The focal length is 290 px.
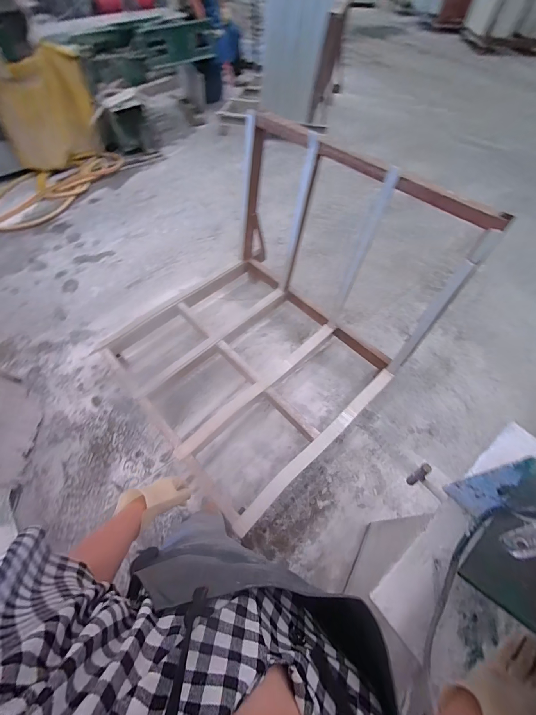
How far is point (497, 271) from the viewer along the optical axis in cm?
187.7

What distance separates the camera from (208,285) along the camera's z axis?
5.594ft

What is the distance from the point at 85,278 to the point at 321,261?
1610 mm

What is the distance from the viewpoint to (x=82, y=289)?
6.118ft

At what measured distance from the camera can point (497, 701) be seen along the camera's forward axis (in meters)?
0.353

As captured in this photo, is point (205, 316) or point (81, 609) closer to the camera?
point (81, 609)

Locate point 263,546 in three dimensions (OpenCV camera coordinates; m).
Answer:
(-0.017, 0.767, 1.165)

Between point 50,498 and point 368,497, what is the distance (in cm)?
135.5

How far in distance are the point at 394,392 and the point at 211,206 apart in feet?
6.555

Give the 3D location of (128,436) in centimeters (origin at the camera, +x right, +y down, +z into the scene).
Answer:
(-66.2, 37.5, 137.0)

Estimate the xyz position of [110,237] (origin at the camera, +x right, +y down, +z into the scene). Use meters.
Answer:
(-1.188, -0.909, 2.185)

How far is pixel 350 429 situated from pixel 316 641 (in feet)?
3.861

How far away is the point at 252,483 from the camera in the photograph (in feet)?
4.128

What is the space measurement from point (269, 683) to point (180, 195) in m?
2.818

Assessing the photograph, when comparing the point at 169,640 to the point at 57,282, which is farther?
the point at 57,282

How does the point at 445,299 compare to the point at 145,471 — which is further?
the point at 145,471

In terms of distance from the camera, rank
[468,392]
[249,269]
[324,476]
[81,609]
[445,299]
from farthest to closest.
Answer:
[249,269] > [468,392] > [324,476] > [445,299] > [81,609]

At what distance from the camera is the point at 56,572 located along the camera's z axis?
11.54 inches

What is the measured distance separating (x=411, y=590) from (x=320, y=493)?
73.7 centimetres

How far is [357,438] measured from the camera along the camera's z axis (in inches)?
52.83

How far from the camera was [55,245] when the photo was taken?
214.5 centimetres

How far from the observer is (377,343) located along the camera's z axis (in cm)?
159.6

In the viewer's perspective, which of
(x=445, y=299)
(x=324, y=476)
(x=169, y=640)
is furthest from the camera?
(x=324, y=476)
